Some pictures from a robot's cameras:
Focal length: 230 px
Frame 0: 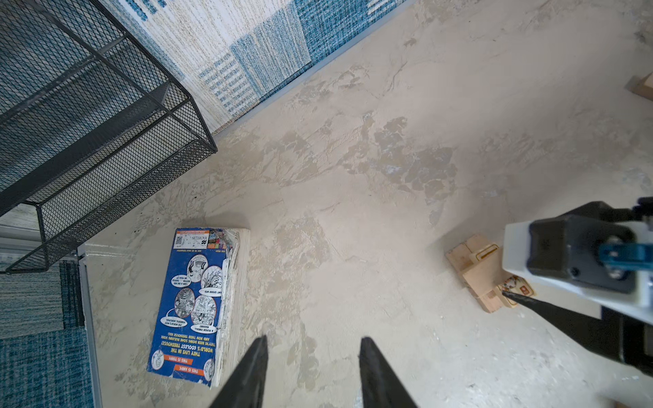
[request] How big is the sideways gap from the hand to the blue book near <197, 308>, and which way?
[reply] Left 16.5 cm
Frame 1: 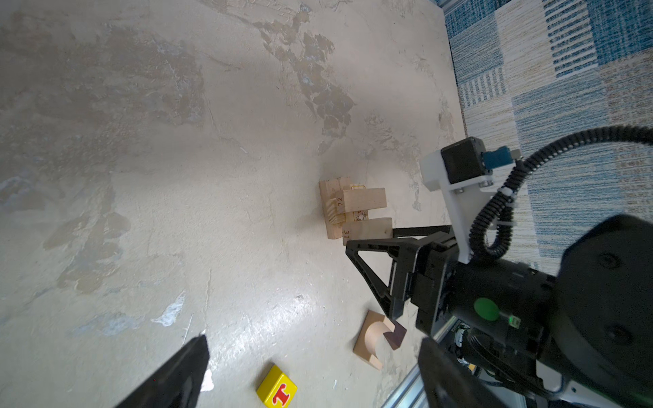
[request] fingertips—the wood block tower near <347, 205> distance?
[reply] 17.8 cm
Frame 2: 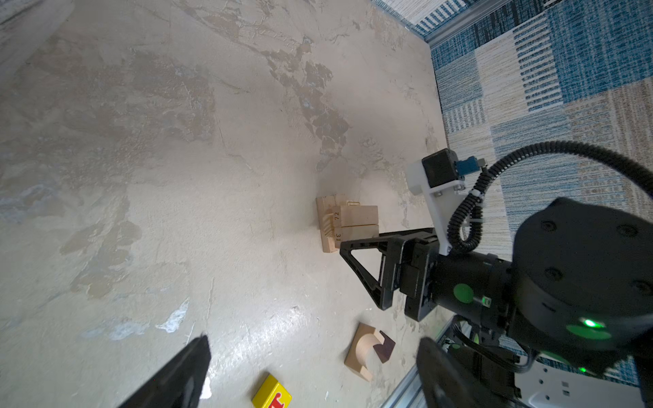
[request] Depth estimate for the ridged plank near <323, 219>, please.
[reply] 31.9 cm
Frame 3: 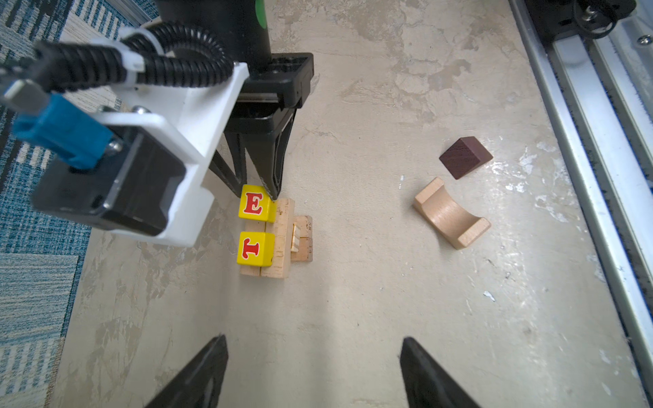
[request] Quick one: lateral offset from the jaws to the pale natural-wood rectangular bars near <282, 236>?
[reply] Left 2.9 cm
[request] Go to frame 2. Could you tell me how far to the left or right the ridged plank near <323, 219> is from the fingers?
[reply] Right 1.7 cm
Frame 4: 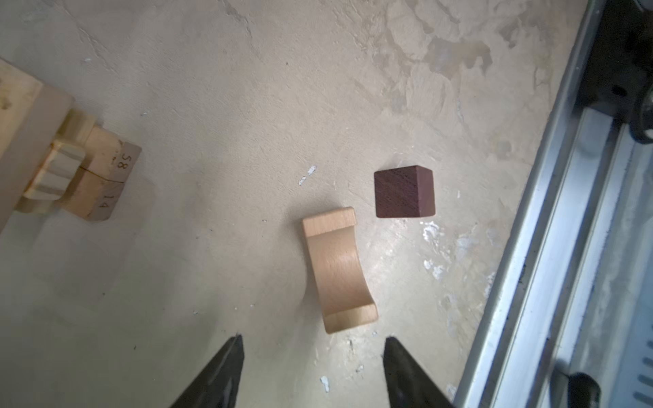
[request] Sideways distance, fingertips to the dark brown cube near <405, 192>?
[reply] Right 5.8 cm
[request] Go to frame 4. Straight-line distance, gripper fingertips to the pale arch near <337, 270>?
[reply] 5.1 cm
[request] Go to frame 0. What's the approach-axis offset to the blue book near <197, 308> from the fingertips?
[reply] 17.1 cm
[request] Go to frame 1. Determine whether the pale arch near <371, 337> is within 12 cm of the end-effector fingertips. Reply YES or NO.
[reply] NO
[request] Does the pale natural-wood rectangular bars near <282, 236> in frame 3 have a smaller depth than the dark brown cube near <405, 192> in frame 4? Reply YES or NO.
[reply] NO
